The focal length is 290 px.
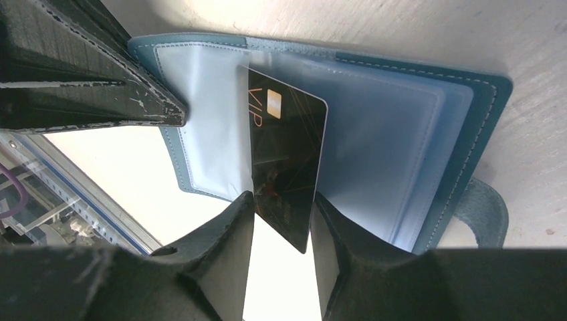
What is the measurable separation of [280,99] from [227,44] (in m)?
0.037

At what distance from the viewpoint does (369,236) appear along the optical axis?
0.087 meters

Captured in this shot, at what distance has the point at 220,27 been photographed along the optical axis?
0.428 feet

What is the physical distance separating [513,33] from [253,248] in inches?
7.53

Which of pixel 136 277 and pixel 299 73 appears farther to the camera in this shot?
pixel 299 73

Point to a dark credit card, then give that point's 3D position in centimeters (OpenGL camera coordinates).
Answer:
(287, 146), at (0.3, 0.6, -13.5)

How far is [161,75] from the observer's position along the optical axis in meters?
0.150

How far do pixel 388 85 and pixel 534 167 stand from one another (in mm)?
60

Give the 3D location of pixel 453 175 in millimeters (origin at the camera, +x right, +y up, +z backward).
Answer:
(70, -6, -117)

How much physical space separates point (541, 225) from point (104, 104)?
0.657ft

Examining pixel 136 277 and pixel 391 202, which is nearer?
pixel 136 277

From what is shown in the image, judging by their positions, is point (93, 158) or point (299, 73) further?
point (93, 158)

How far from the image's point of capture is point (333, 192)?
151 millimetres

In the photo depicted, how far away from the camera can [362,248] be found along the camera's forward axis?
76mm

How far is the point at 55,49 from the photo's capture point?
118mm

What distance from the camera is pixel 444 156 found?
114 mm

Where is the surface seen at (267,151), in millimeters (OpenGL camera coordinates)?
(-7, 4, -144)

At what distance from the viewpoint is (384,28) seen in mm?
101
